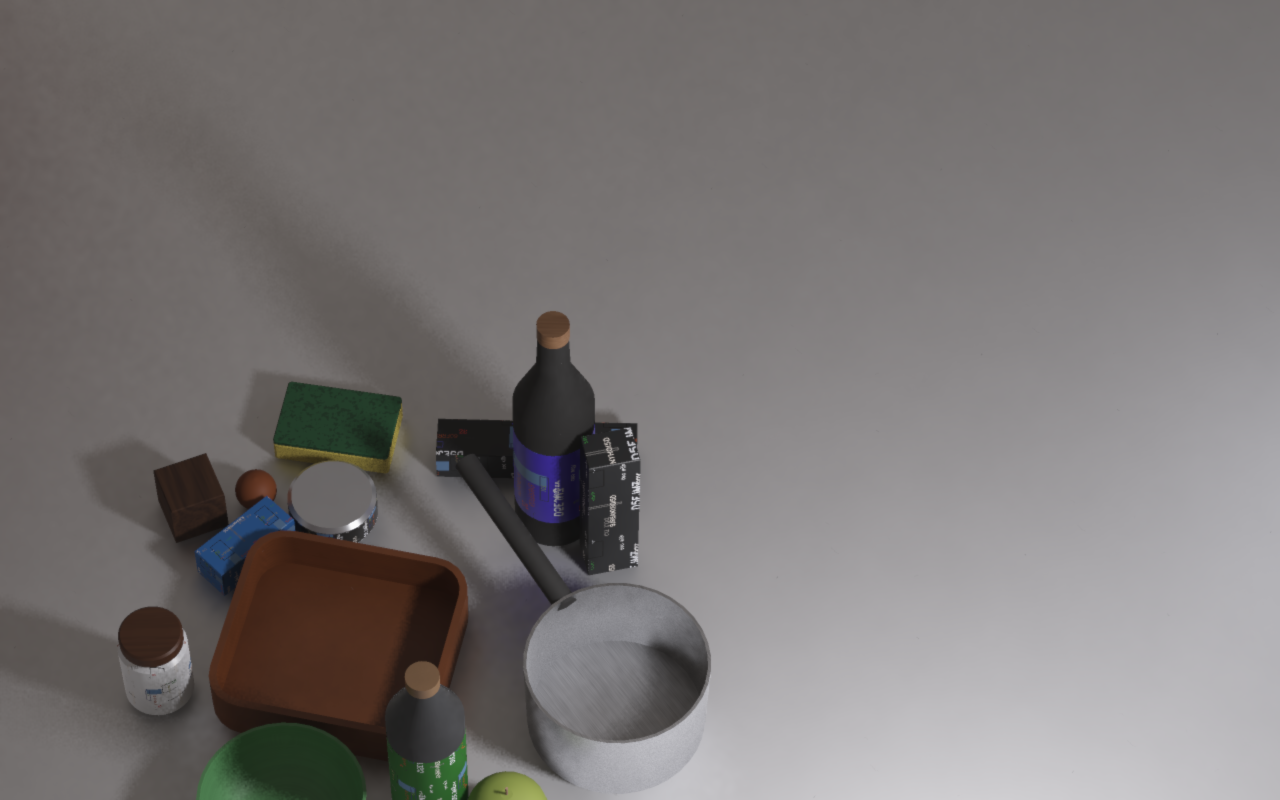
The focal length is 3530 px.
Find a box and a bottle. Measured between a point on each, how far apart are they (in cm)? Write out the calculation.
Box: at (237, 543), depth ≈ 332.0 cm
Bottle: at (551, 436), depth ≈ 322.0 cm
Offset in the image plane ≈ 31.5 cm
Depth offset = 332.0 - 322.0 = 10.0 cm
Total distance = √(offset in the image plane² + depth offset²) = √(31.5² + 10.0²) = 33.0 cm
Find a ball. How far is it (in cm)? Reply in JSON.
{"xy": [255, 487], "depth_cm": 335.6}
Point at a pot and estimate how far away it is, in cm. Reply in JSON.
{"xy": [605, 669], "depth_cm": 328.2}
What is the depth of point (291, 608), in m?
3.318
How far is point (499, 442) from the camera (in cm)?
339.2
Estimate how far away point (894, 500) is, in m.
3.404
